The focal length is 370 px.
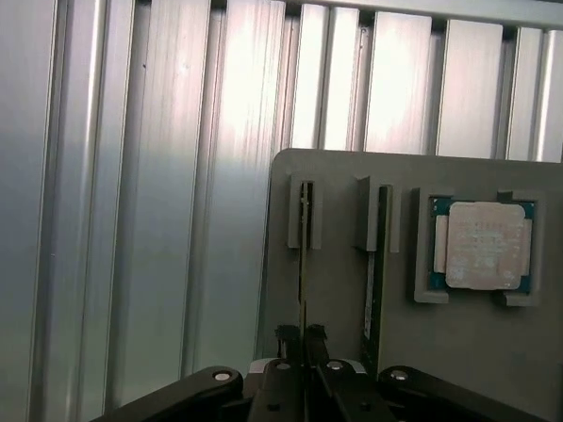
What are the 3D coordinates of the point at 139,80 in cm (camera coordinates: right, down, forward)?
(-7.5, -6.9, 19.7)

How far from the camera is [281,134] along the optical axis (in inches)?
7.78

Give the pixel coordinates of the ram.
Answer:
(303, 263)

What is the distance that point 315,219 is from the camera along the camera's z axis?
0.547 feet

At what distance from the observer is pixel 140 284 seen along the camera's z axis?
19.2 centimetres

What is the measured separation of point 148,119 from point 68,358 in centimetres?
13.2

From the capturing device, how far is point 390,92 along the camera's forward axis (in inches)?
7.85

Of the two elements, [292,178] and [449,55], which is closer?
[292,178]

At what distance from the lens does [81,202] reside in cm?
19.3

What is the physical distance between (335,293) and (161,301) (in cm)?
9.0

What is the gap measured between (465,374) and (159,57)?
0.231 meters

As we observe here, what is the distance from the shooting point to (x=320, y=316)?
18.7 cm

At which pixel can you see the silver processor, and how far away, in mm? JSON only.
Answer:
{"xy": [483, 245], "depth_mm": 177}

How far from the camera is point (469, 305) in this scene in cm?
18.9

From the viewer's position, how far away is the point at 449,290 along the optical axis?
7.42 inches

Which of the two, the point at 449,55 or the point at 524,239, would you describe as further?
the point at 449,55

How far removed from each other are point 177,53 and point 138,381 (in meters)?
0.174

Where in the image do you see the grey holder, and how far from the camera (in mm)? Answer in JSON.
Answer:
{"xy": [455, 367], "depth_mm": 189}

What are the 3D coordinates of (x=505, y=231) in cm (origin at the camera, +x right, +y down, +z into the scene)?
(10.9, 1.0, 17.7)

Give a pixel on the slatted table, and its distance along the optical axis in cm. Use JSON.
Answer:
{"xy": [125, 226], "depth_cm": 19.3}
